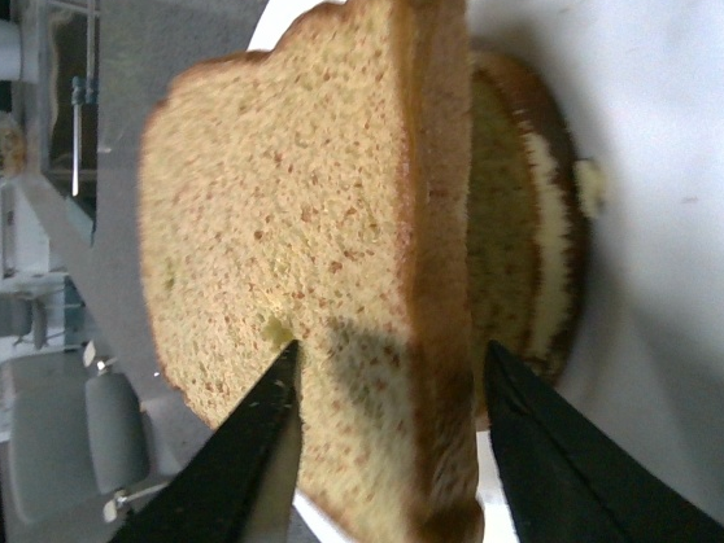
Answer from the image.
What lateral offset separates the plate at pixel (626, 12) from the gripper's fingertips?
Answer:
With respect to the gripper tips, the lateral displacement of the plate at pixel (626, 12) is 50 millimetres to the right.
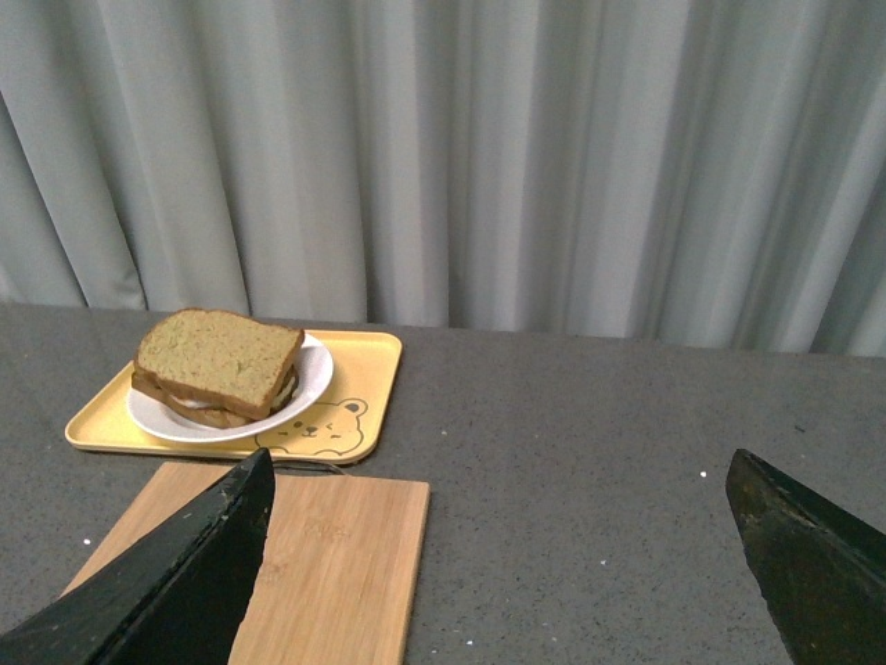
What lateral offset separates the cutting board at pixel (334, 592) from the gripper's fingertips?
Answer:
With respect to the gripper tips, the lateral displacement of the cutting board at pixel (334, 592) is 82 millimetres to the left.
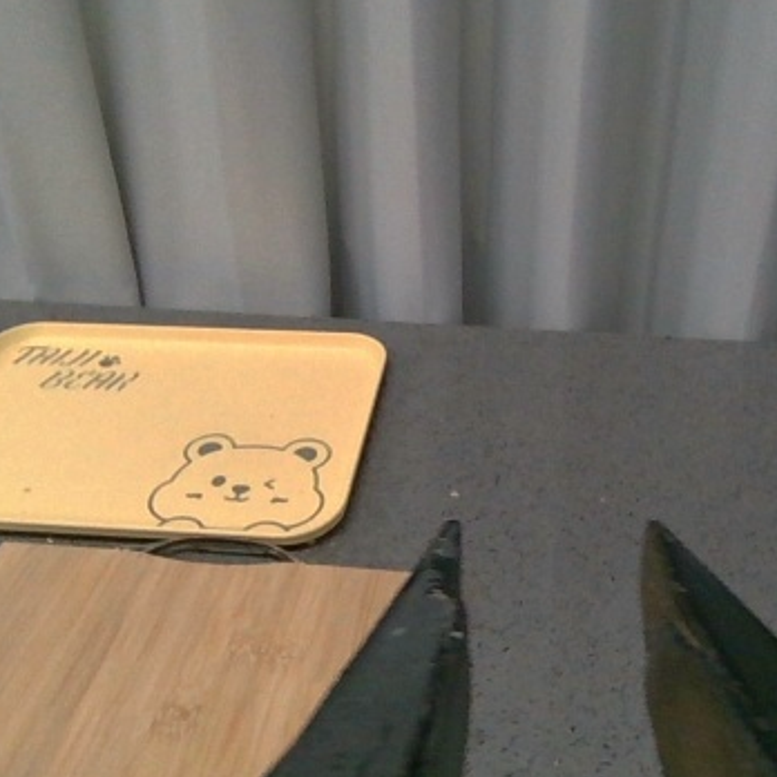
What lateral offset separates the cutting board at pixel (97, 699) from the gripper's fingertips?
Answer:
With respect to the gripper tips, the lateral displacement of the cutting board at pixel (97, 699) is 174 millimetres to the left.
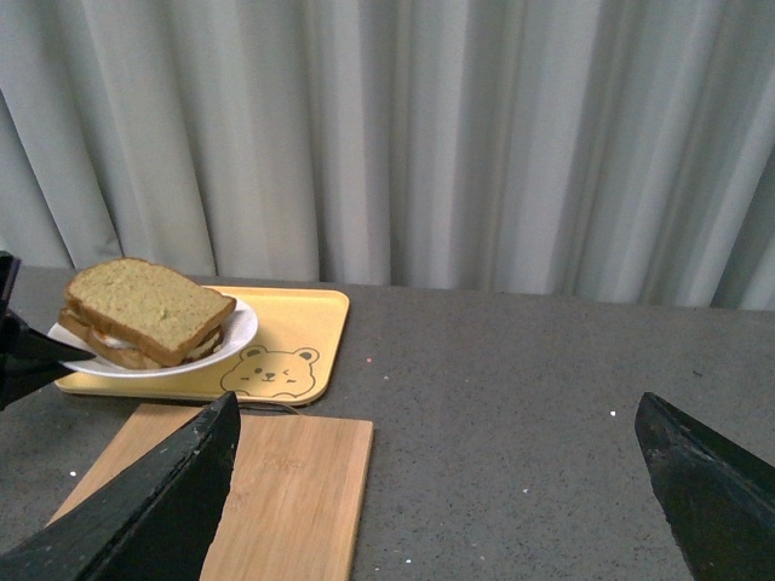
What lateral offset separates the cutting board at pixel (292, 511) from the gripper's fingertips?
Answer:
With respect to the gripper tips, the lateral displacement of the cutting board at pixel (292, 511) is 83 millimetres to the left.
